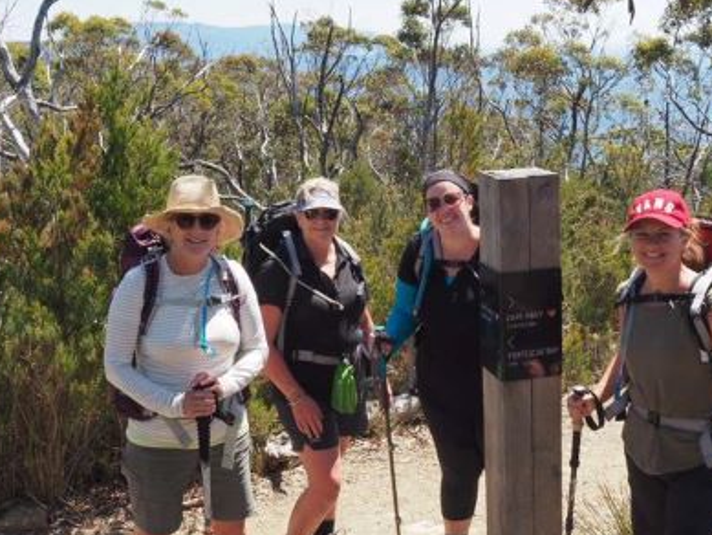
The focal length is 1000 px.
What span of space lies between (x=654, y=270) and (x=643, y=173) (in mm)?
8757

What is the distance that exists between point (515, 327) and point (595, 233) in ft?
18.2

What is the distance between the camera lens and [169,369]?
310 cm

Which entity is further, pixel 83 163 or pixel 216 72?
pixel 216 72

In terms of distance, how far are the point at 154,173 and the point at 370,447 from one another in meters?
2.06

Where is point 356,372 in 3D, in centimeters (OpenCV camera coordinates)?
(0, 39, 379)

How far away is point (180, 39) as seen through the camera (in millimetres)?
29341

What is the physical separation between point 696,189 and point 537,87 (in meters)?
18.1

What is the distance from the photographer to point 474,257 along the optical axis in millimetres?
3641

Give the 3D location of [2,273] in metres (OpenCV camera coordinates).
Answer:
(-1.67, 0.03, 4.85)

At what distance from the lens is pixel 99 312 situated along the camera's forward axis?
192 inches

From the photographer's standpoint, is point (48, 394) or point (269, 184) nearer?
point (48, 394)

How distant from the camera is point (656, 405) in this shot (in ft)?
9.25

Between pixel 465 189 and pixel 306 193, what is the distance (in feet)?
1.91

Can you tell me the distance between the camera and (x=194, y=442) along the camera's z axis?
125 inches

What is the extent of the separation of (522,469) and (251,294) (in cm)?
106

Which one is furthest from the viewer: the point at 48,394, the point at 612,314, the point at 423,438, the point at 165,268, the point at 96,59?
the point at 96,59

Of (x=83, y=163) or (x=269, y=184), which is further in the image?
(x=269, y=184)

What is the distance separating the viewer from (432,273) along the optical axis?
369cm

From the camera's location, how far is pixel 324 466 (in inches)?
148

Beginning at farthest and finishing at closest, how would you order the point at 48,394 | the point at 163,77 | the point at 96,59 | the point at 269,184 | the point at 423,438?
the point at 96,59 > the point at 269,184 > the point at 163,77 > the point at 423,438 > the point at 48,394

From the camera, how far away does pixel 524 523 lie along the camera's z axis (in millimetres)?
3358

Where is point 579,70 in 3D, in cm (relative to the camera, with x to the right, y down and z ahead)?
(686, -604, 3038)
